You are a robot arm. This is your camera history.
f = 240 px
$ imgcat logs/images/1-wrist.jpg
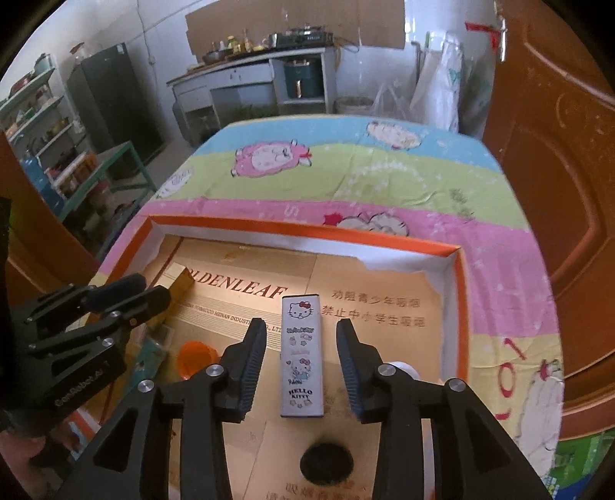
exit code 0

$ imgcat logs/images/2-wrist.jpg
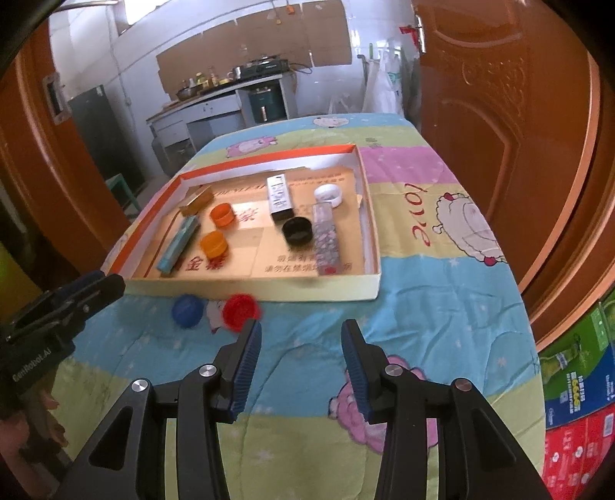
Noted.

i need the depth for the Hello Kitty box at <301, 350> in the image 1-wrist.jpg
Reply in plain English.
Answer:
13.5 centimeters, roughly.
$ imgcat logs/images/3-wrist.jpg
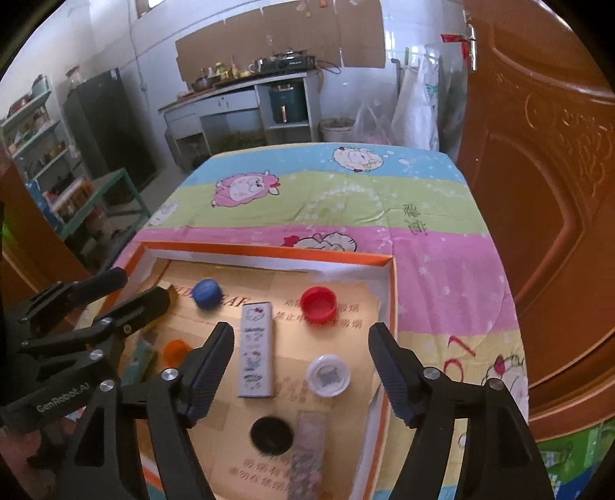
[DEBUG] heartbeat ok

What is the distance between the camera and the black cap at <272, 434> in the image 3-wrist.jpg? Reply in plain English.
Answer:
It's 12.6 centimeters away.
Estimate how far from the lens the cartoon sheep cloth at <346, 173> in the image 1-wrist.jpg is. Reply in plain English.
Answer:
I'd estimate 26.4 centimeters.
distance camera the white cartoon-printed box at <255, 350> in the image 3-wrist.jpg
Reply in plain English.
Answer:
Estimated at 16.6 centimeters.
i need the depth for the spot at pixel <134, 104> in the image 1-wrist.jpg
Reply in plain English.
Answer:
Approximately 157.9 centimeters.
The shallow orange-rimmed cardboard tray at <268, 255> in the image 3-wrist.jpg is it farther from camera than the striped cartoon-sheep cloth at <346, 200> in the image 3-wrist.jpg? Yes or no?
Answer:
No
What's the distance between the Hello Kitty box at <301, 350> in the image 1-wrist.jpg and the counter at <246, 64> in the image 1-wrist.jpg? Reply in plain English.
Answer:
Roughly 164.4 centimeters in a straight line.
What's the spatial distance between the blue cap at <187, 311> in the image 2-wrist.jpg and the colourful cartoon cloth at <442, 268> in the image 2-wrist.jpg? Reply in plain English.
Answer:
Around 22.6 centimeters, point to point.
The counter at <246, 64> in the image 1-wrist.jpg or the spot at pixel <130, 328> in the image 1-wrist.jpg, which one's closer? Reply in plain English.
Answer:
The spot at pixel <130, 328> in the image 1-wrist.jpg sits closer.
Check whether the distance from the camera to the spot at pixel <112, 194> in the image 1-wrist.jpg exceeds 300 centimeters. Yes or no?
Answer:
No
